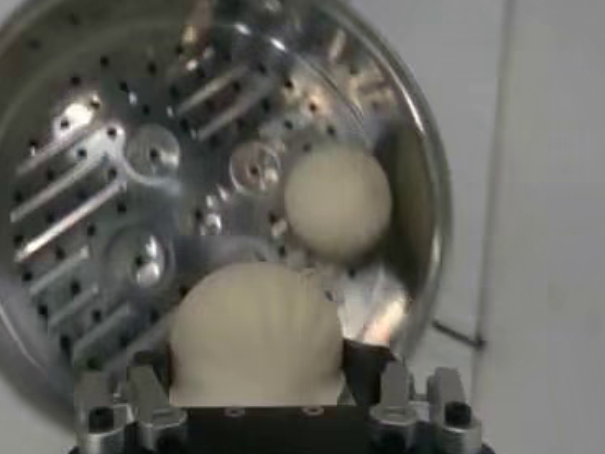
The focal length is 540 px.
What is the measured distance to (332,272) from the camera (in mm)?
384

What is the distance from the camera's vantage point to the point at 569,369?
0.466m

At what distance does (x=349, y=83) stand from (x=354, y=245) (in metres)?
0.114

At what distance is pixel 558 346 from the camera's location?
1.583 feet

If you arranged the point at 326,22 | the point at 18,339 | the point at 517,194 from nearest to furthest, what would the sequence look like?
the point at 18,339
the point at 326,22
the point at 517,194

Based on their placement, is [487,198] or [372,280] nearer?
[372,280]

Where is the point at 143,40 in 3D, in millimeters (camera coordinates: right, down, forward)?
(-112, -132, 372)

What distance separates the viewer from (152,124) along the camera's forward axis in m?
0.367

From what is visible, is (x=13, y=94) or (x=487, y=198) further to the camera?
(x=487, y=198)

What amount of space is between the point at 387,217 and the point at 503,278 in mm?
252

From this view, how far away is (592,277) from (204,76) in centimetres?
35.1

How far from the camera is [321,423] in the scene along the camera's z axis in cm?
16.0

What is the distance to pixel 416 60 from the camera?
0.621 metres

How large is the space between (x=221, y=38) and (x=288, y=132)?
8.2 cm

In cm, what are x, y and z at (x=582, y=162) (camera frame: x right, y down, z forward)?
(24.7, -5.8, 51.5)

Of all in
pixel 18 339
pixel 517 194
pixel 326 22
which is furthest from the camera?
pixel 517 194

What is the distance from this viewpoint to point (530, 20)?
2.074 ft

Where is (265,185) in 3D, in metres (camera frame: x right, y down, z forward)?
(-0.027, -0.029, 0.383)

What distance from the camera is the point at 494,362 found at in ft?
1.810

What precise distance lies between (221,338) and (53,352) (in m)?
0.151

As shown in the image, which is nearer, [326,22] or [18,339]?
[18,339]

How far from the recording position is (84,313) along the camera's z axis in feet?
1.089

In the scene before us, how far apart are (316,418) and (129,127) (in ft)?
0.872
